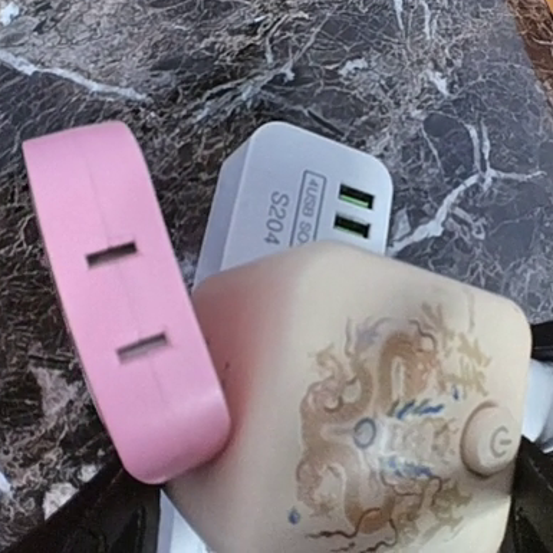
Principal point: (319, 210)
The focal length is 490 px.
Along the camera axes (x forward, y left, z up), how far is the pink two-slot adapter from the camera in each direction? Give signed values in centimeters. (5.4, 2.0, -2.0)
